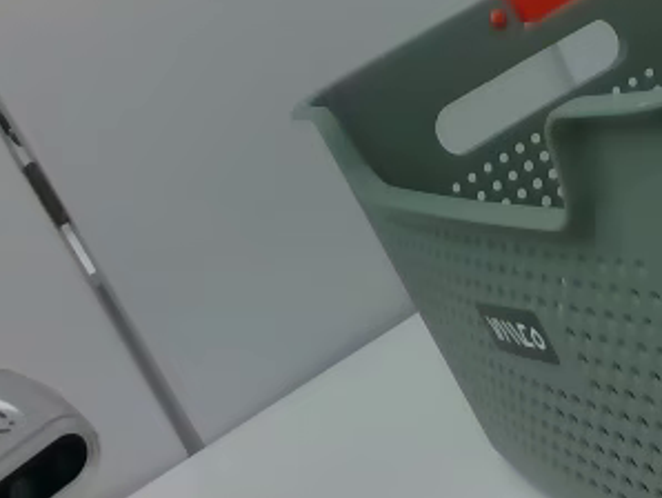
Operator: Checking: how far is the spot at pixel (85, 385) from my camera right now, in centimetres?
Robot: 88.6 cm
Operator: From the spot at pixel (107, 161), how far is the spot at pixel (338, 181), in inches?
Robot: 6.0 in
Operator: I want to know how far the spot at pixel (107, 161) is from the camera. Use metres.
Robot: 0.867 m
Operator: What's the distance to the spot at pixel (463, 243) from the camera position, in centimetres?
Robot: 48.5 cm
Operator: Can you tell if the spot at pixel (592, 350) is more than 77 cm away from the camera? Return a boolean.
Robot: false
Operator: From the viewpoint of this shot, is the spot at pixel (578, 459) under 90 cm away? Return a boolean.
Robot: true
